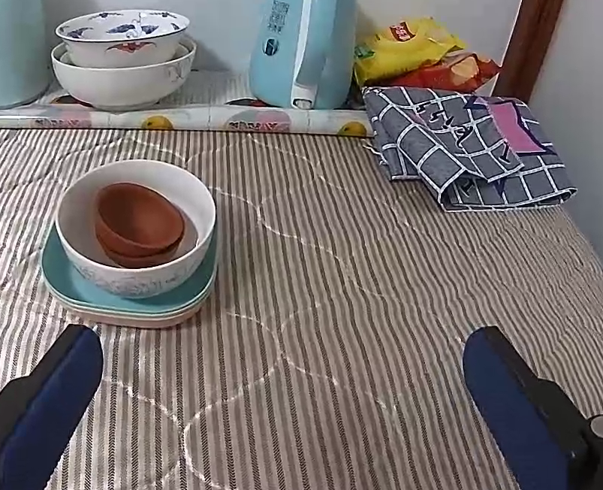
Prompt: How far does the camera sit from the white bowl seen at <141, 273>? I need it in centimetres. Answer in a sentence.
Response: The white bowl seen at <141, 273> sits 29.3 centimetres from the camera.

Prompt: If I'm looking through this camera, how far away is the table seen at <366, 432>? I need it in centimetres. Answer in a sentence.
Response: The table seen at <366, 432> sits 31.5 centimetres from the camera.

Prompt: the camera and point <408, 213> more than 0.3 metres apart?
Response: yes

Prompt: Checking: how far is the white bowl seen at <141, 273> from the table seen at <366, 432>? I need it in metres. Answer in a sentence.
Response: The distance separating the white bowl seen at <141, 273> and the table seen at <366, 432> is roughly 0.194 metres.

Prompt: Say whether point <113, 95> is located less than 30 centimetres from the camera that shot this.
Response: no

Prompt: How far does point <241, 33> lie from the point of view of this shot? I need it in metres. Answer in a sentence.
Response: Relative to the camera, point <241, 33> sits at a depth of 0.658 metres.

